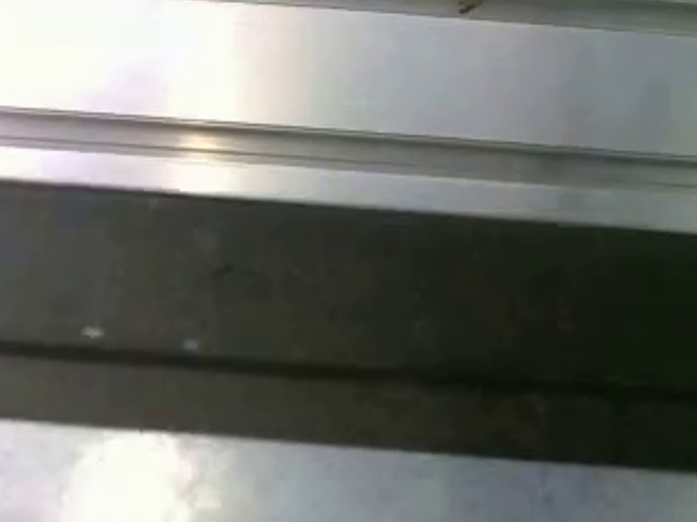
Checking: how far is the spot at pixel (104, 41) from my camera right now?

Somewhere near 23.1 cm.

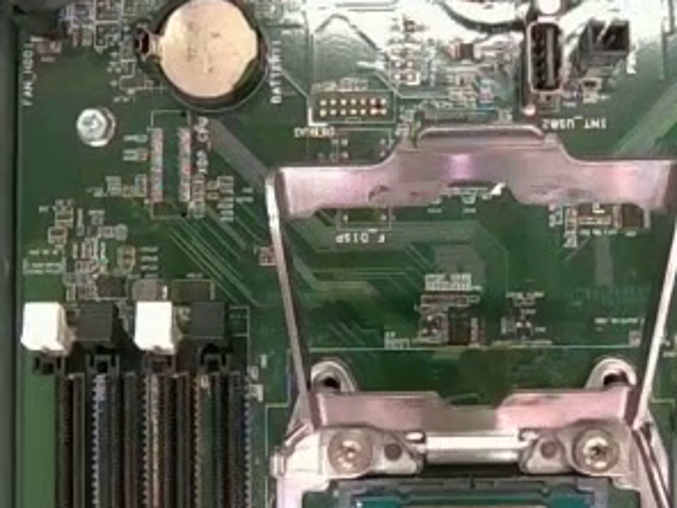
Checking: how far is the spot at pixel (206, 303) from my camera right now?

Somewhere near 16.8 cm.

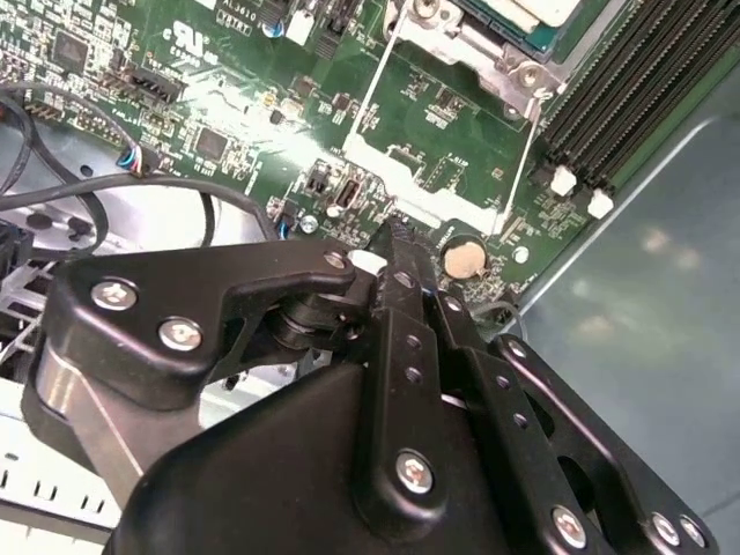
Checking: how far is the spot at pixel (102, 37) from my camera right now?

Somewhere near 16.7 cm.

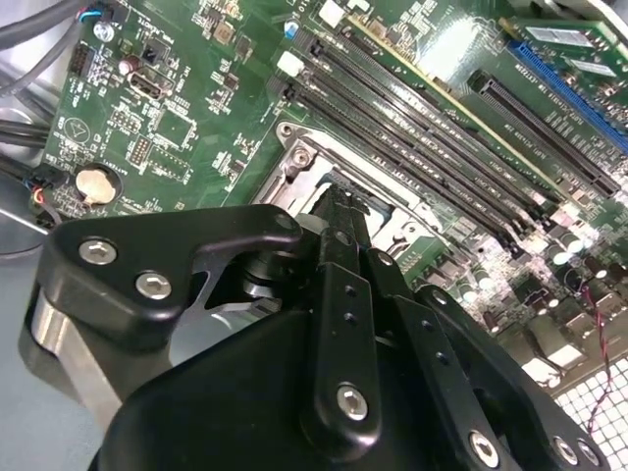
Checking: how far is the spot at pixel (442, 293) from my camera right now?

Somewhere near 12.1 cm.

